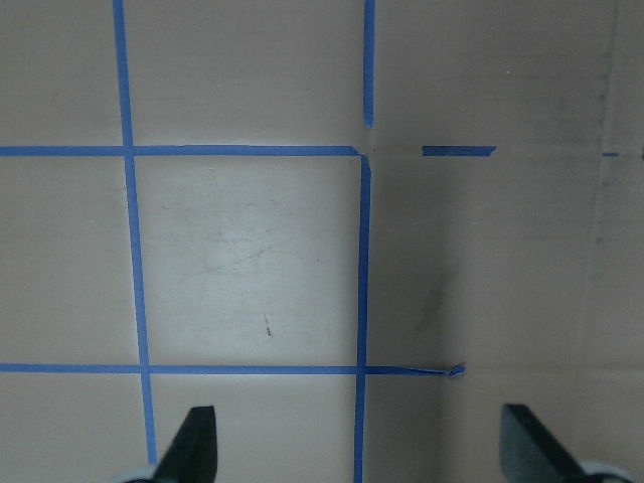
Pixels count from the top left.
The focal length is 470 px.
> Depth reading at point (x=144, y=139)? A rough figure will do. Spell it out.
four hundred sixty-four millimetres
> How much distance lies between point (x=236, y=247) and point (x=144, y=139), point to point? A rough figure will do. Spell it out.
one hundred forty-one millimetres
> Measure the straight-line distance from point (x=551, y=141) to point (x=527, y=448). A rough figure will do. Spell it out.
four hundred nine millimetres
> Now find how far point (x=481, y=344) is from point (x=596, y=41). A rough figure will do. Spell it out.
three hundred twenty-four millimetres
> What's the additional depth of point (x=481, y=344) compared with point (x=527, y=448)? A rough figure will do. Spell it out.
three hundred eighty-two millimetres
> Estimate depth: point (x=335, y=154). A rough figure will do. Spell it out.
four hundred sixty-six millimetres
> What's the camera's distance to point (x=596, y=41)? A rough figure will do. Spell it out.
four hundred forty-four millimetres
